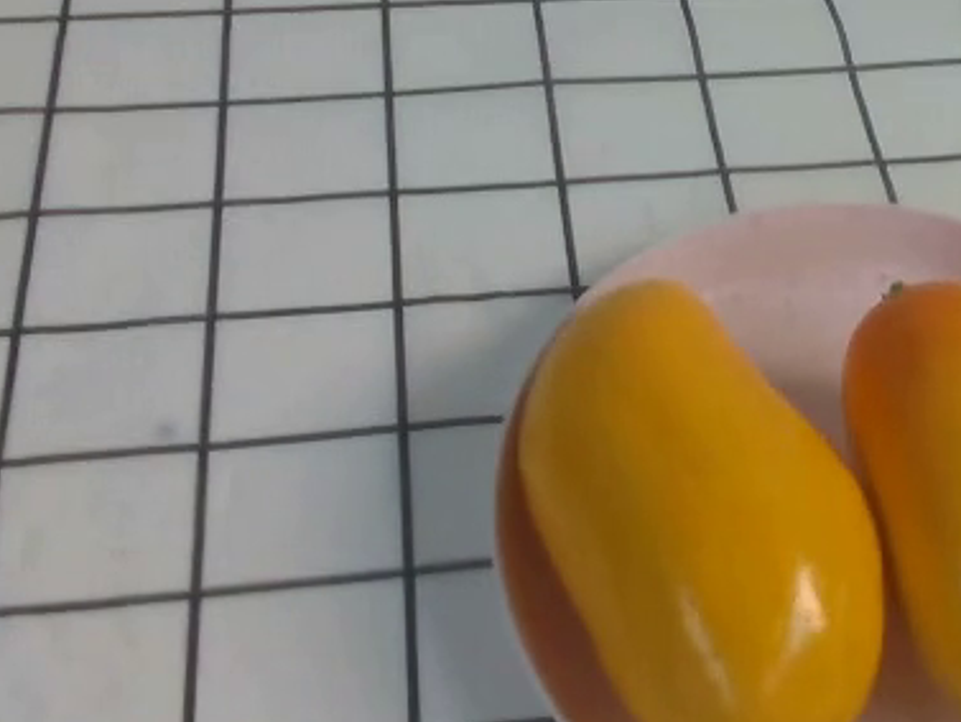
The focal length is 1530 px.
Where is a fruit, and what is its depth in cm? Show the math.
Position in the image: (707, 526)
Edges: (568, 594), (841, 461)
Apparent size = √((841 - 568)² + (594 - 461)²) = 304 px
True size ≈ 6.4 cm
Distance = focal length · true size / apparent size = 1530 · 6.4 / 304 = 32.2 cm
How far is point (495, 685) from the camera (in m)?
0.34
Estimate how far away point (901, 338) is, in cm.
34.5
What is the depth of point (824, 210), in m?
0.42
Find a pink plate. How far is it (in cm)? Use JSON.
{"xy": [791, 276], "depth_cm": 41.8}
